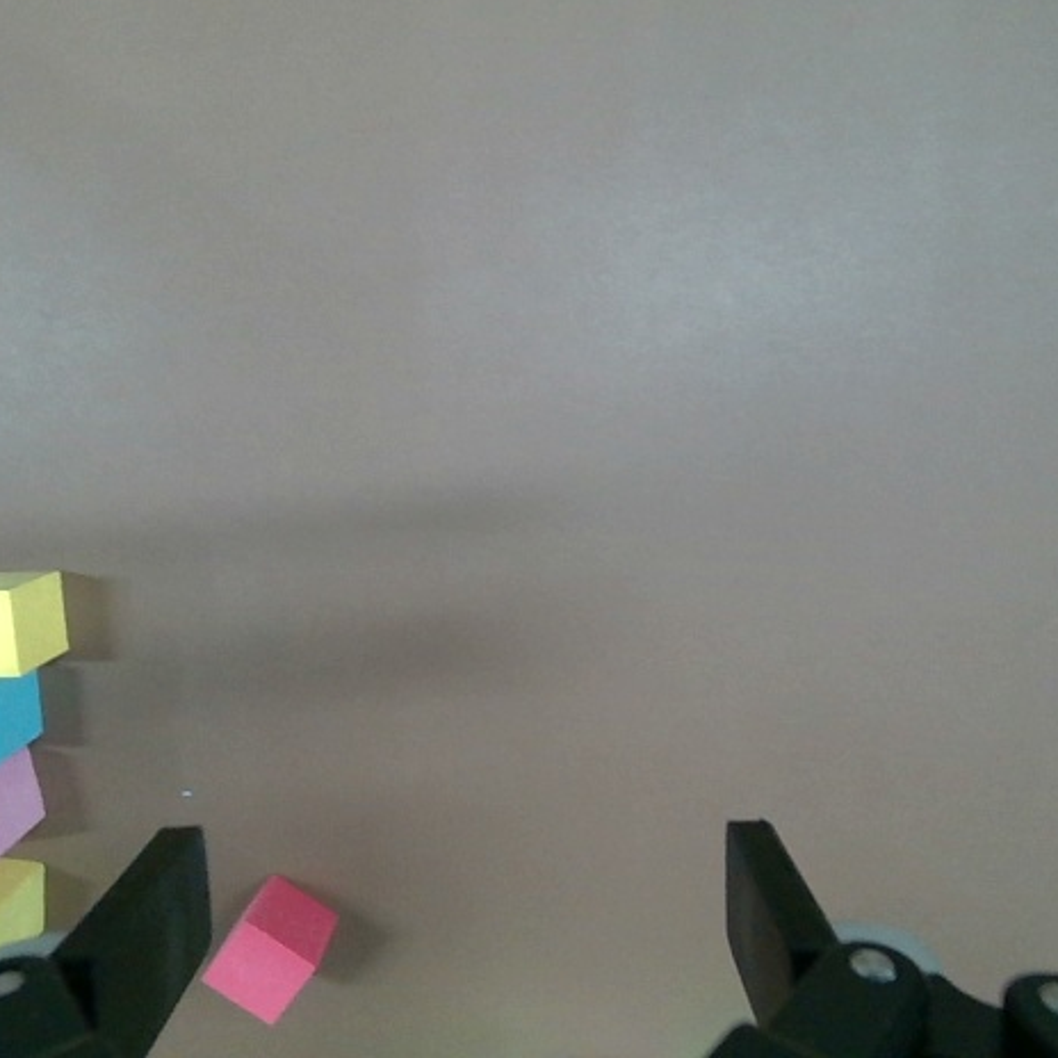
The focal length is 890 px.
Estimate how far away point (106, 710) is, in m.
0.645
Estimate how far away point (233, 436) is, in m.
0.607
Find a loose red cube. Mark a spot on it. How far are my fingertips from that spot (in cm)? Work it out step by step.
Where the fingertips would meet: pixel (469, 835), depth: about 16.4 cm
Loose red cube: pixel (267, 951), depth: about 60.6 cm
Forward = object depth - fingertip depth = 60.6 - 16.4 = 44.2 cm
Right of the fingertips: about -16.8 cm
Down from the fingertips: about 24.3 cm
Distance = sqrt(forward^2 + right^2 + down^2) = sqrt(44.2^2 + (-16.8)^2 + 24.3^2) = 53.2 cm
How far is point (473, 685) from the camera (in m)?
0.626
